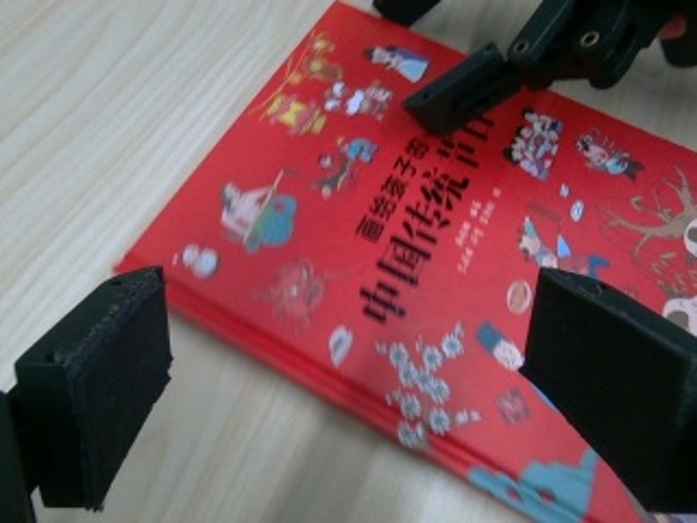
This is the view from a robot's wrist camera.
Looking at this photo, what's the depth of the spot at pixel (665, 184)?
Options: 21.3 centimeters | 36.7 centimeters
=> 21.3 centimeters
Looking at this photo, what's the depth of the spot at pixel (1, 105)?
Options: 20.2 centimeters | 14.0 centimeters
=> 20.2 centimeters
Looking at this photo, what's the depth of the spot at pixel (120, 186)?
Options: 9.4 centimeters | 19.2 centimeters
=> 19.2 centimeters
Looking at this photo, what's the depth of the spot at pixel (600, 175)?
Options: 6.6 centimeters | 11.8 centimeters | 21.1 centimeters | 37.5 centimeters
=> 21.1 centimeters
